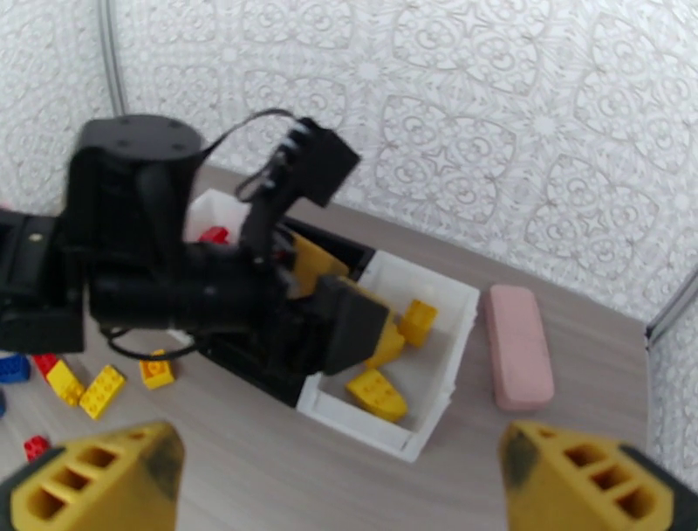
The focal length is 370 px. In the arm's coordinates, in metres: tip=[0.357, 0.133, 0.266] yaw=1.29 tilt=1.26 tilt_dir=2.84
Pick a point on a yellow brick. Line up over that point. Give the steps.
Yellow brick: pixel (107, 384)
Spot straight below the gripper: (337, 521)
Error right in the picture ≈ -0.261 m
Error up in the picture ≈ 0.112 m
Picture right, in the arm's axes = (cos(yaw), sin(yaw)) = (cos(1.29), sin(1.29)) = (0.277, 0.961)
Picture up, in the arm's axes = (-sin(yaw), cos(yaw)) = (-0.961, 0.277)
Move = error right × picture right + error up × picture up = -0.261 × (0.277, 0.961) + 0.112 × (-0.961, 0.277) = (-0.180, -0.220) m
New position = tip + move = (0.357, 0.133) + (-0.180, -0.220) = (0.177, -0.087) m
Distance to move = √((-0.180)² + (-0.220)²) = 0.284 m
Lined up to begin with (within 0.02 m)? 0.284 ≥ 0.02, so no
